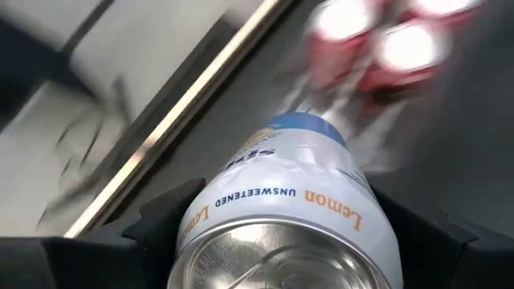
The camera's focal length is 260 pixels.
In camera coordinates, the red soda can at pixel column 413, row 45 has a depth of 0.261 m.
To grasp the red soda can at pixel column 413, row 45, the gripper must open about 0.068 m.
